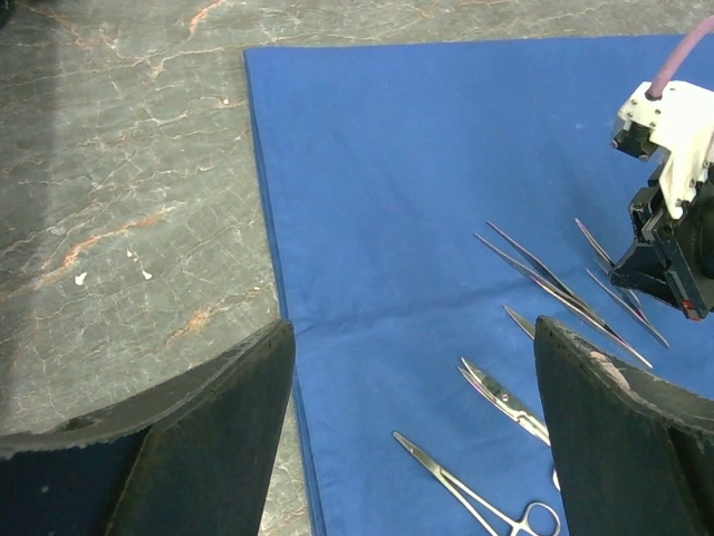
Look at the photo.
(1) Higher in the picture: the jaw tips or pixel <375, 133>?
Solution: pixel <375, 133>
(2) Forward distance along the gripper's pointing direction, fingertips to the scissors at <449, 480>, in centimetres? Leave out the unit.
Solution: 2.4
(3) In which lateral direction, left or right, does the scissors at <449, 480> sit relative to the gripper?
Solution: right
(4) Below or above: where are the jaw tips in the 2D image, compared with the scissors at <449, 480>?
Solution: above
